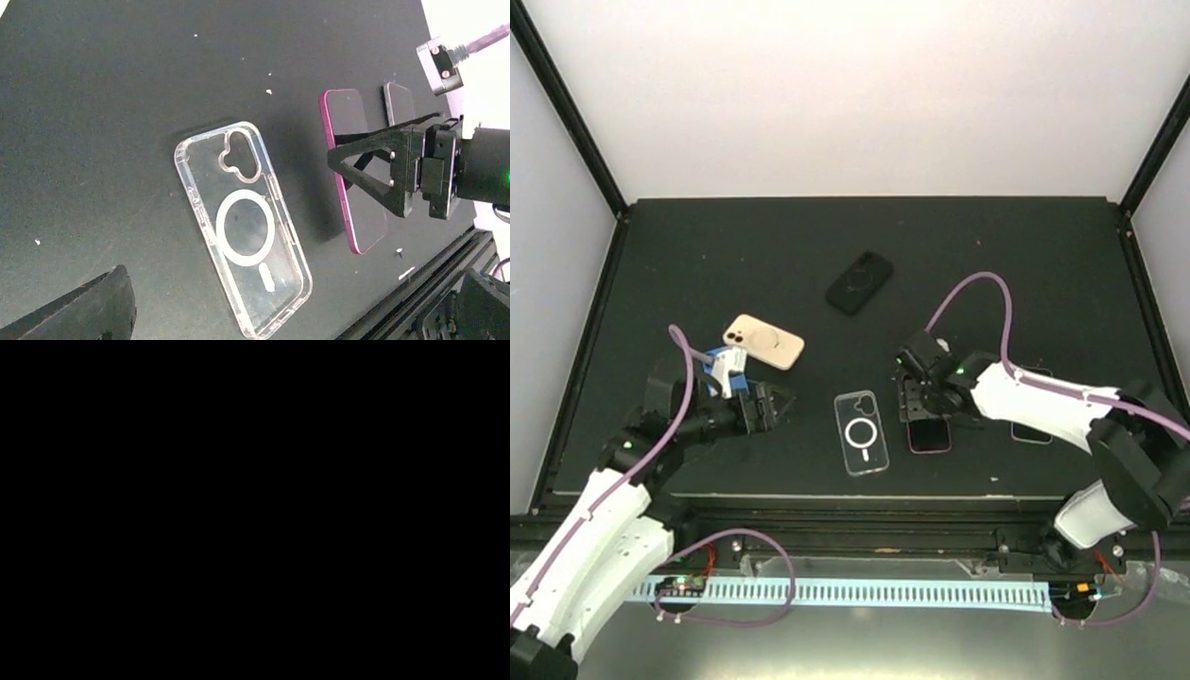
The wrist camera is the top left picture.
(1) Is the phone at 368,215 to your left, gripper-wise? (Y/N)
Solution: N.
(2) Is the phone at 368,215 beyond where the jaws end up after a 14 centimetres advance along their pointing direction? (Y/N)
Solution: Y.
